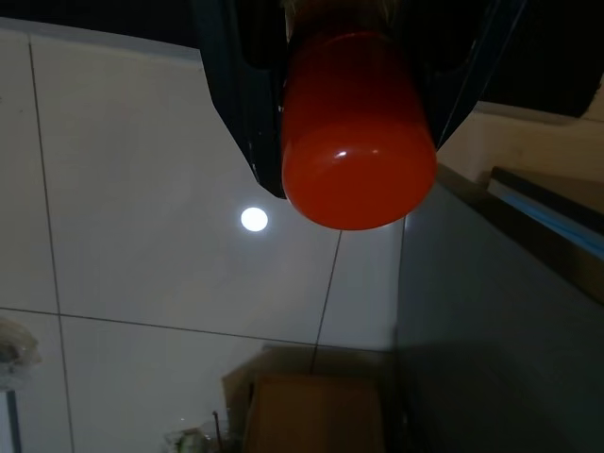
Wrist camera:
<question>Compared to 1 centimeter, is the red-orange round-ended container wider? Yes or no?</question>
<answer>Yes</answer>
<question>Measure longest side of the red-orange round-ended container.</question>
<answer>About 3.7 centimeters</answer>
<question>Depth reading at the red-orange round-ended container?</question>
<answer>About 6.0 centimeters</answer>
